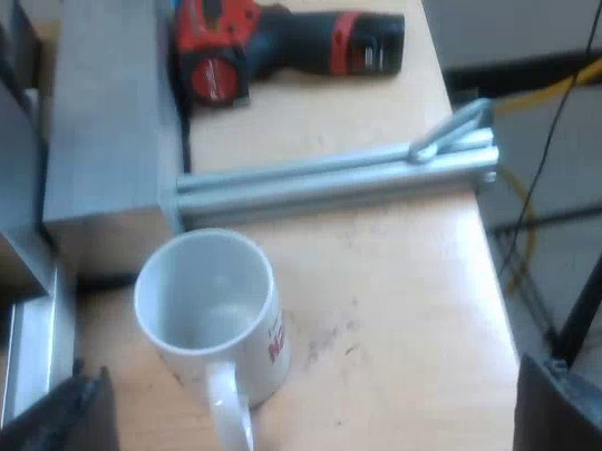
**How far should the jaws open to grab the mug seen at (209, 317), in cm? Return JSON.**
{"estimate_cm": 7.6}

**Depth of the mug seen at (209, 317) from the viewer, in cm? Return JSON.**
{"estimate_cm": 45.7}

